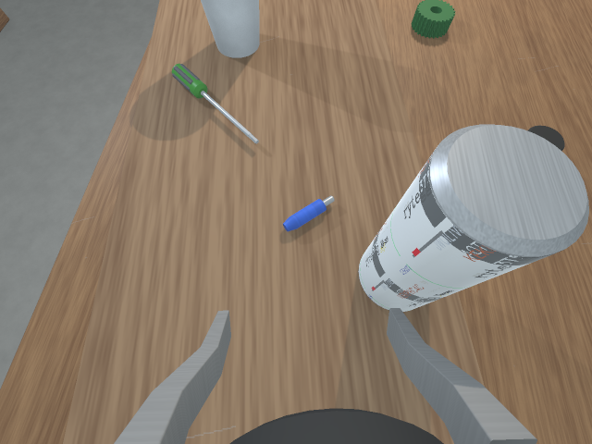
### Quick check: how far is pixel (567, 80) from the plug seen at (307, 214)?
distance from pixel (567, 80) to the plug seen at (307, 214) is roughly 32.3 cm

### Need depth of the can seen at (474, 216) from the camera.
From where the picture was taken, the can seen at (474, 216) is about 9.3 cm away.

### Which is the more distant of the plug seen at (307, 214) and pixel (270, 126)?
Given the plug seen at (307, 214) and pixel (270, 126), the farther one from the lens is pixel (270, 126).

